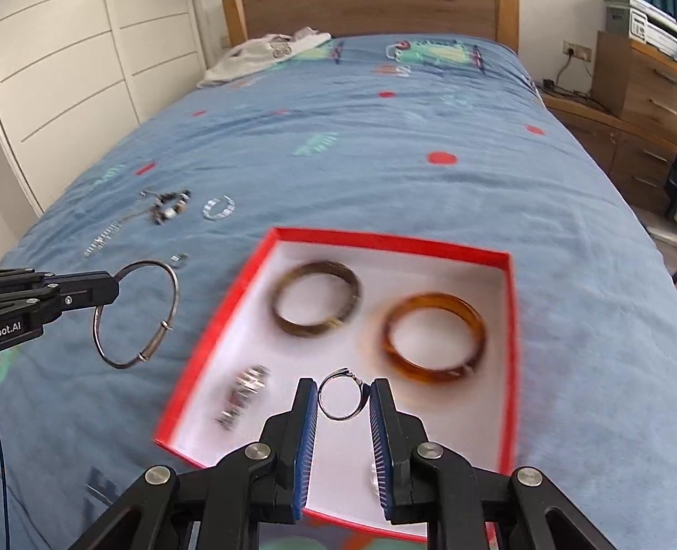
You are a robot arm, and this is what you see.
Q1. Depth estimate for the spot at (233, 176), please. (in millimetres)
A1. 451

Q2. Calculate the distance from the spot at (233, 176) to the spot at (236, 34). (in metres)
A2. 1.714

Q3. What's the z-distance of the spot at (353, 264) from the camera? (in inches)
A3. 11.2

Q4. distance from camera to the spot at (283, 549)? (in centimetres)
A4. 13.7

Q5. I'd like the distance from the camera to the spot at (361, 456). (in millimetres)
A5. 180

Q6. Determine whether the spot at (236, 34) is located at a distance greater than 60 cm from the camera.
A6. Yes.

